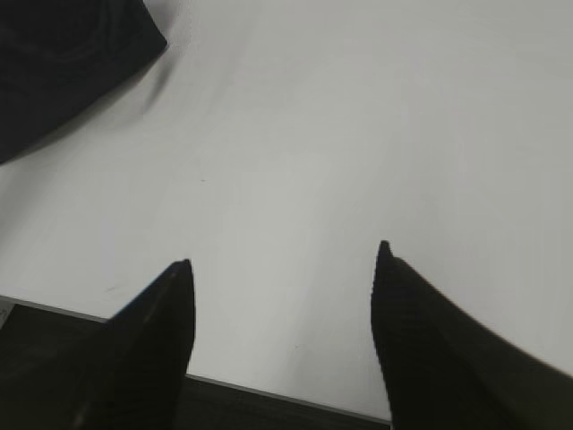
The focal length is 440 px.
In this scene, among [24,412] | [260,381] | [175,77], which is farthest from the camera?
[175,77]

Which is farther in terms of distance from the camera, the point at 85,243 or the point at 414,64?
the point at 414,64

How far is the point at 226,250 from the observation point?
37.2cm

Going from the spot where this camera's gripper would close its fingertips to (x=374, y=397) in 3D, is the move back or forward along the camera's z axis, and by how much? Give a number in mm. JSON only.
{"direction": "forward", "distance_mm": 180}

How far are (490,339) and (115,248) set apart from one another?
0.35 m

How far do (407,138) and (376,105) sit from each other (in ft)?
0.18

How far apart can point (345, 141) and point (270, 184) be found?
90mm

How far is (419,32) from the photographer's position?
1.758ft

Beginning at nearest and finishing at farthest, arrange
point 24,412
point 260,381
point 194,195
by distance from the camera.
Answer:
point 24,412 → point 260,381 → point 194,195

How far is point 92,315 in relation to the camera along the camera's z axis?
344 millimetres

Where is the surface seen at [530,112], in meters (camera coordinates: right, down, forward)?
(0.246, -0.088, 0.450)

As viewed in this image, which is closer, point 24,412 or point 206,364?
point 24,412

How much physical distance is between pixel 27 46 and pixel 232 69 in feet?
0.70

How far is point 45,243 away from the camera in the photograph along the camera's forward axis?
0.38 metres

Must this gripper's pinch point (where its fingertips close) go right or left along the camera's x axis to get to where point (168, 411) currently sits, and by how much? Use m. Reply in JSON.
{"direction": "left", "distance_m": 0.025}

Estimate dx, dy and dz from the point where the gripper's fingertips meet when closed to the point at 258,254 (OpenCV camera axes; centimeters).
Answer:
(-2.4, 2.2, 24.7)

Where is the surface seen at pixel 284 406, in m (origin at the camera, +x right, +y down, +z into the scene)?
(-0.003, 0.144, 0.307)

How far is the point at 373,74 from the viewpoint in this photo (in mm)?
496

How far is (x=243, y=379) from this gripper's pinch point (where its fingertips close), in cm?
21.7

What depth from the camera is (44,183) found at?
0.42 m

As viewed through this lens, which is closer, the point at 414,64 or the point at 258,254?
the point at 258,254

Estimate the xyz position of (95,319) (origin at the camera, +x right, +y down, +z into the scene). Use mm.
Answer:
(-150, 94, 344)

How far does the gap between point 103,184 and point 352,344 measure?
0.889 feet

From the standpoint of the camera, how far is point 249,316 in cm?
33.8

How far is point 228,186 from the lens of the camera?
0.41 metres

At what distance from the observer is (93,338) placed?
0.08 m

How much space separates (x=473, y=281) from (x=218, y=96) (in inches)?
12.47
